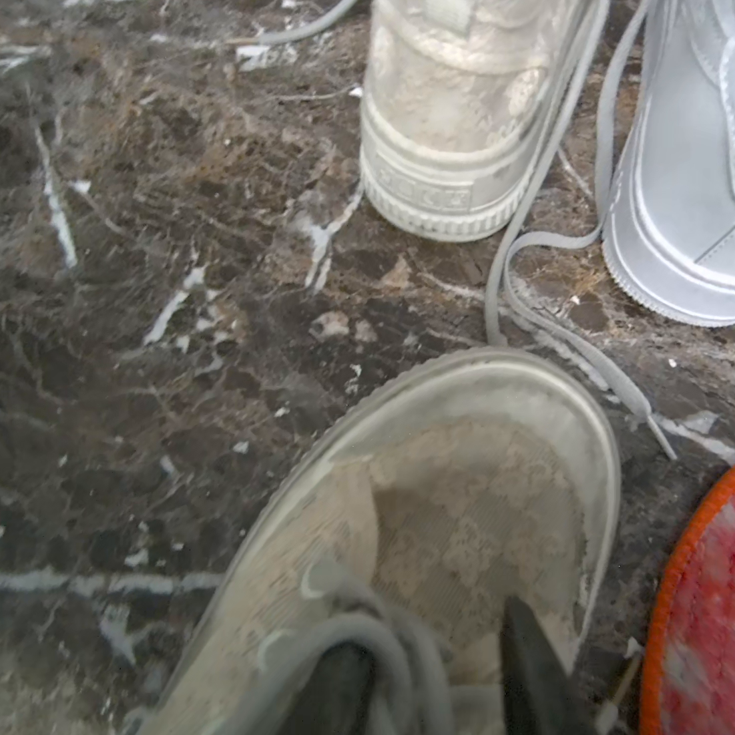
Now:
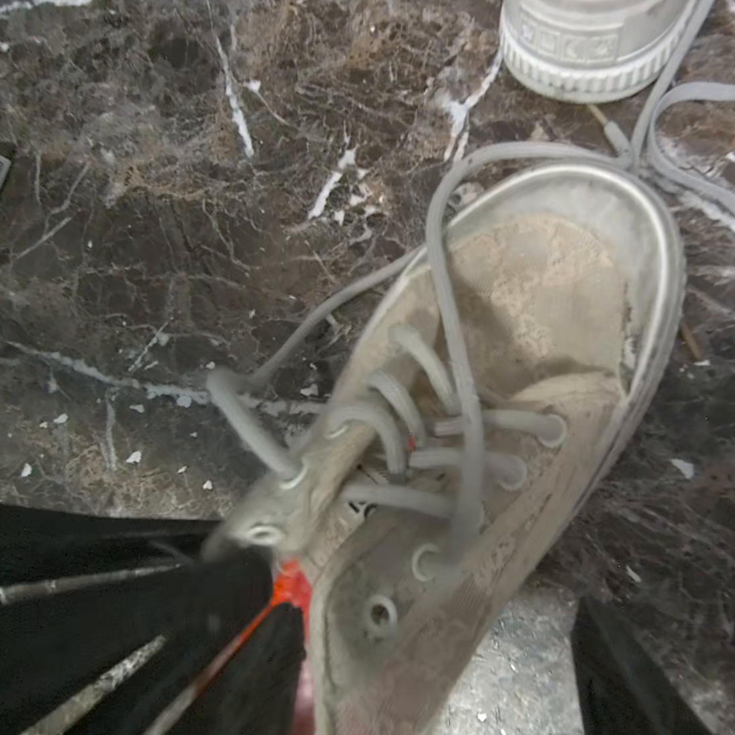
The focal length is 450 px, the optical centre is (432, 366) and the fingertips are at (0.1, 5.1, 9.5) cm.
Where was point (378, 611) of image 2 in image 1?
out of view
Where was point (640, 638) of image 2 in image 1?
out of view
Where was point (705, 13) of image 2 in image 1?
[545, 170]
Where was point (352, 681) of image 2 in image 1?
out of view
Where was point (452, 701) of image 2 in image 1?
out of view
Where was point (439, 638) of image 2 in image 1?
out of view
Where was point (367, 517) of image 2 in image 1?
out of view
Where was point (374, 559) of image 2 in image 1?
out of view
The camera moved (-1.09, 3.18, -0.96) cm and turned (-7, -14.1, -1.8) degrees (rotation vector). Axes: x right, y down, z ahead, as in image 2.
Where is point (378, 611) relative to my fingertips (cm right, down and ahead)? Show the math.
Match in image 1: out of view, so can't triangulate
Depth by eye ≈ 11.2 cm
Right of the camera ≈ -1.3 cm
Down from the camera ≈ 5.7 cm
Offset = (right, down, depth) − fingertips = (-1.3, 5.7, 11.2) − (0.1, 5.1, 9.5) = (-1.4, 0.6, 1.7) cm
Would closing now pinch that exact spot? maybe
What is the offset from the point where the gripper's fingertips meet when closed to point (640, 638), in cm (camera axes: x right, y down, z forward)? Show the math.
Match in image 1: out of view, so can't triangulate
Depth by eye ≈ 15.7 cm
Right of the camera ≈ 7.3 cm
Down from the camera ≈ 8.9 cm
Offset = (right, down, depth) − fingertips = (7.3, 8.9, 15.7) − (0.1, 5.1, 9.5) = (7.2, 3.8, 6.2) cm
Would closing now pinch that exact spot? no
